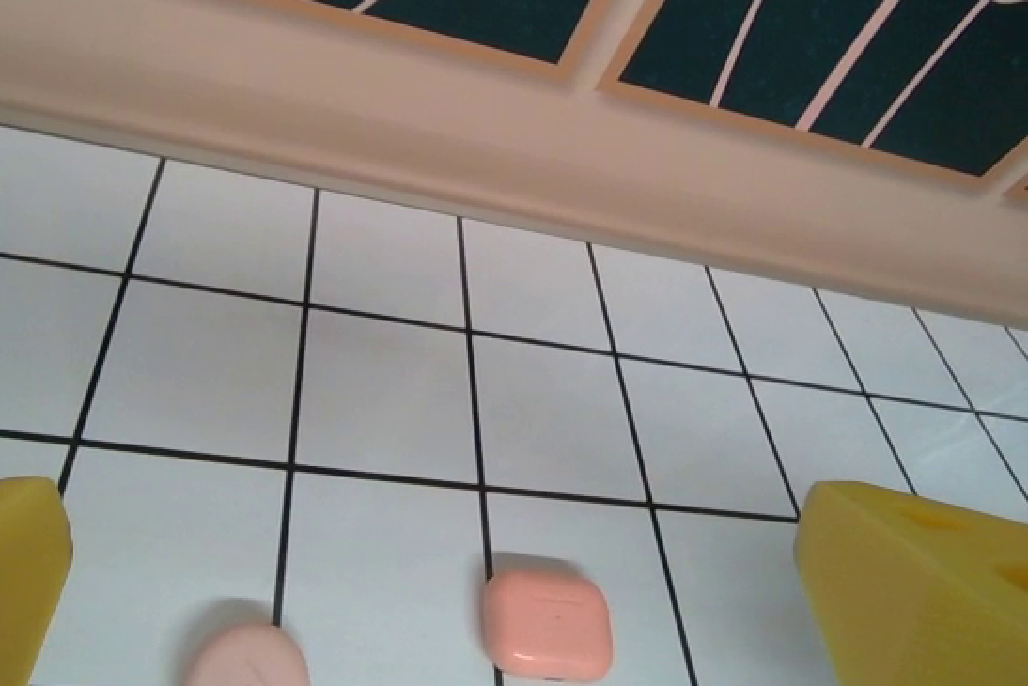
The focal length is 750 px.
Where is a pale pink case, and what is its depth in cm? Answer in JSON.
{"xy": [249, 664], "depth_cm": 28.4}
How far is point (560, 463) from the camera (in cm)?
41.1
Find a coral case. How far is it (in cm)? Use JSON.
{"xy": [544, 621], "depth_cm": 32.9}
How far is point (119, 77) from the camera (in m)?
0.47
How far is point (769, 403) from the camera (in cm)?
48.9
